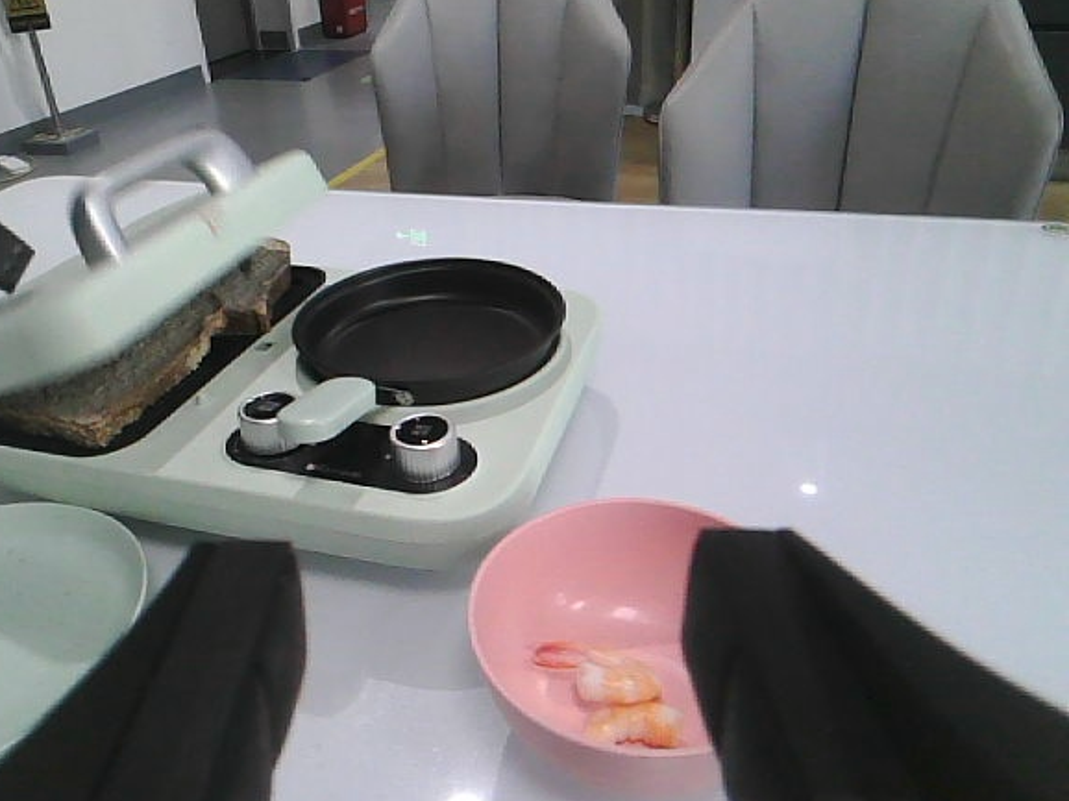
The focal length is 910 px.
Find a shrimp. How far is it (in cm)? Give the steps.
Location: (611, 677)
Edge pixels: (535, 662), (660, 689)
Size in pixels = √((660 − 535)² + (689 − 662)²) = 128 px
Real size ≈ 5.3 cm
Distance = focal length × real size / size in pixels = 910 × 5.3 / 128 = 37.7 cm
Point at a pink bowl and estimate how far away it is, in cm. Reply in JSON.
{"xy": [594, 572], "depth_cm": 40.4}
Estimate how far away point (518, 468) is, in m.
0.433
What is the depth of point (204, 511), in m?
0.452
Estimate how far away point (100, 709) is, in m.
0.074
